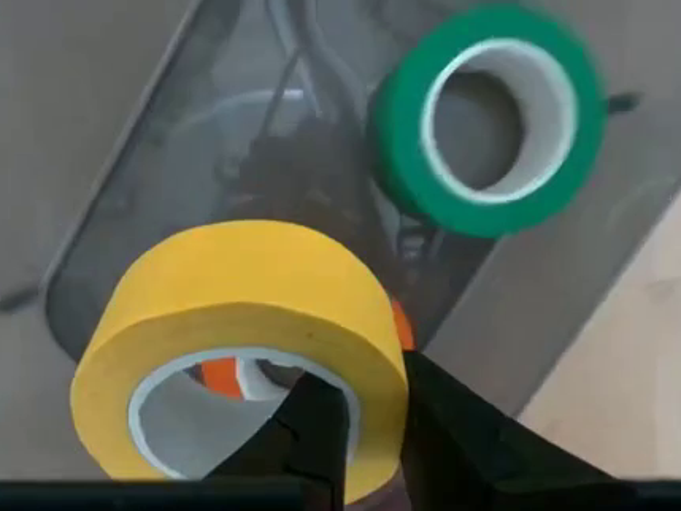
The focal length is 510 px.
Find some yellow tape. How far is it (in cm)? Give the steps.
Location: (254, 289)
Opposite edges: (91, 339), (404, 370)
Apparent size = sqrt((404 - 91)**2 + (370 - 339)**2) = 315 px
Real size ~ 5.2 cm
Depth = focal length * real size / apparent size = 510 * 5.2 / 315 = 8.4 cm
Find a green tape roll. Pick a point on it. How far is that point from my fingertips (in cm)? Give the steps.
Where the fingertips would meet: pixel (369, 373), depth ~ 10.9 cm
Green tape roll: pixel (497, 38), depth ~ 13.5 cm
Forward = object depth - fingertip depth = 13.5 - 10.9 = 2.6 cm
Right of the fingertips ~ 3.7 cm
Down from the fingertips ~ -8.4 cm
Total distance = sqrt(forward**2 + right**2 + down**2) = sqrt(2.6**2 + 3.7**2 + (-8.4)**2) = 9.5 cm
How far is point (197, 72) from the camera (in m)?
0.161
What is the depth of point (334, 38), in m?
0.162
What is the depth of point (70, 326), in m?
0.172
